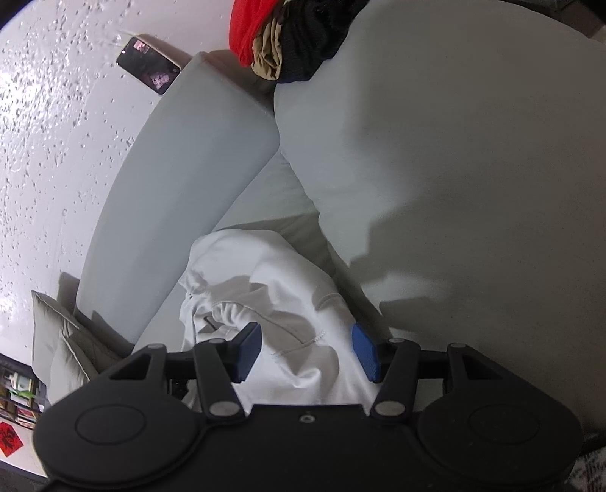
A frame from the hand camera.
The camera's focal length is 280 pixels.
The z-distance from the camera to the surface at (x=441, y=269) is 0.141m.
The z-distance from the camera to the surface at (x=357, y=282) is 0.219m.
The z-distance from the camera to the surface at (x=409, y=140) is 0.162m.
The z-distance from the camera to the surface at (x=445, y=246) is 0.139m.
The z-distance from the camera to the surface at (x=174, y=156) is 0.484m.
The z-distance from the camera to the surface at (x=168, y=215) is 0.546m.
